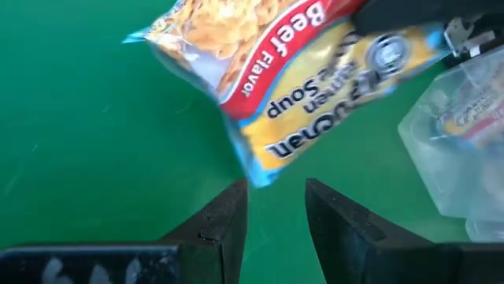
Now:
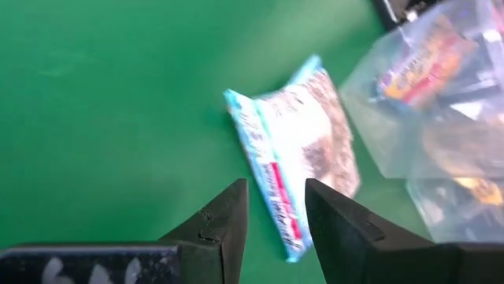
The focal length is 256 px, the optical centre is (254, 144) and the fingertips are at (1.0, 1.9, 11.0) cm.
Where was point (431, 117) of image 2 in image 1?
[496, 156]
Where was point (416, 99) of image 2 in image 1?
[478, 136]
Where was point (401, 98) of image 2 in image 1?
[461, 134]
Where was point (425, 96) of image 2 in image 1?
[488, 134]
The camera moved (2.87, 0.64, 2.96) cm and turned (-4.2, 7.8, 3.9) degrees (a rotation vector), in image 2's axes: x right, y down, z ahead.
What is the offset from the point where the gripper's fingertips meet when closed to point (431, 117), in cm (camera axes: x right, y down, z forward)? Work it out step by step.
Same point in image 1: (496, 156)
Lens distortion: small
Without the rotation = (496, 156) rotated by (4.2, -7.8, -3.9) degrees = (437, 123)
Parallax in x = 437 - 431 = 6 px, too small to triangulate
Depth ≈ 27.8 cm
Right of the camera ≈ 19.6 cm
Down from the camera ≈ -3.0 cm
Offset = (right, down, depth) - fingertips = (19.6, -3.0, 27.8) - (1.0, 1.9, 11.0) = (18.6, -4.9, 16.8) cm
Between the fingers? no
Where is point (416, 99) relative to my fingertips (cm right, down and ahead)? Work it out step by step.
Same point in image 1: (478, 136)
Lens distortion: small
Without the rotation = (478, 136) rotated by (4.2, -7.8, -3.9) degrees = (422, 106)
Parallax in y = 106 - 99 = 7 px, too small to triangulate
Depth ≈ 28.3 cm
Right of the camera ≈ 18.1 cm
Down from the camera ≈ -5.1 cm
Offset = (right, down, depth) - fingertips = (18.1, -5.1, 28.3) - (1.0, 1.9, 11.0) = (17.1, -7.0, 17.3) cm
Between the fingers? no
